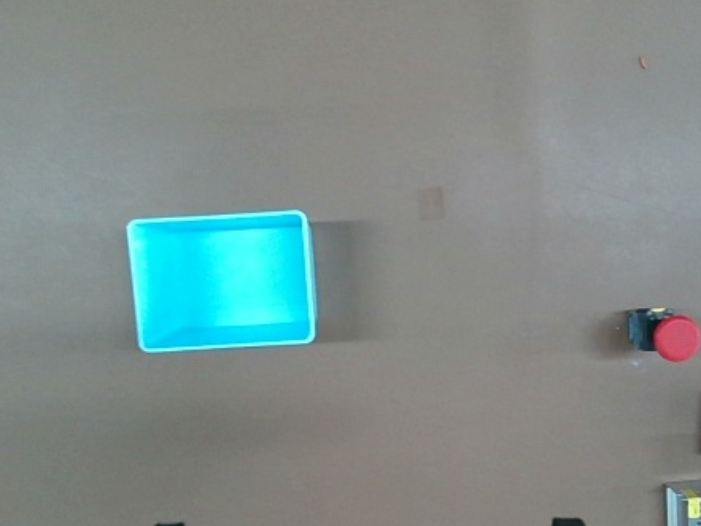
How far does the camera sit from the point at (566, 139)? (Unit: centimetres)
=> The point at (566, 139) sits about 54.9 centimetres away.
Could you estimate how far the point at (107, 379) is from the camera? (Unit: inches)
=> Roughly 23.3 inches from the viewpoint.
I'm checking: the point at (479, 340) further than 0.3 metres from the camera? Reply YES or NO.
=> YES.
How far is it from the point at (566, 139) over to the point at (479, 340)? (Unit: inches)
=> Somewhere around 7.9 inches.
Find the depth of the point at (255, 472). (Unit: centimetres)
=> The point at (255, 472) sits about 58.4 centimetres away.
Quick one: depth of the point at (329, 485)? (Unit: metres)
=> About 0.580 metres from the camera.
